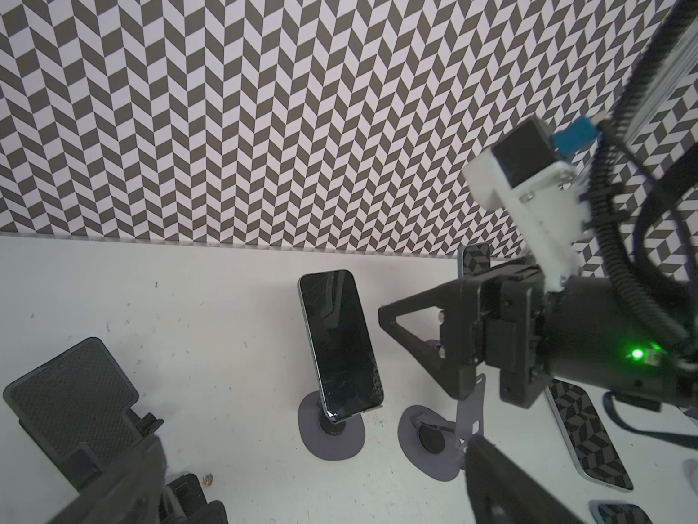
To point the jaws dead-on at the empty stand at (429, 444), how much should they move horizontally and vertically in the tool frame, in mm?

154 to the right and 254 down

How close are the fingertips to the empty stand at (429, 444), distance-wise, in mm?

351

